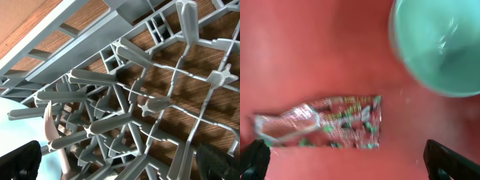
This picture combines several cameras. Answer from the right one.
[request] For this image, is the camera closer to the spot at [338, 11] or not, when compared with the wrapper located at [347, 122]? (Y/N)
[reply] Y.
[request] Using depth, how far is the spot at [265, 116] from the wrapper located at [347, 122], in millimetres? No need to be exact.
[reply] About 87 millimetres.
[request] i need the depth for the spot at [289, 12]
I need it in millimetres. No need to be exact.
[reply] About 145 millimetres.
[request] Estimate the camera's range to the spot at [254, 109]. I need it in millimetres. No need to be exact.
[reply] About 158 millimetres.
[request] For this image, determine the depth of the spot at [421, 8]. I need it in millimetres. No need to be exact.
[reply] About 163 millimetres.
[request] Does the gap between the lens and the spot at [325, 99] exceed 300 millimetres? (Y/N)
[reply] N.
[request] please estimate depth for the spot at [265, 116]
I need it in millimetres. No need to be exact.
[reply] About 161 millimetres.
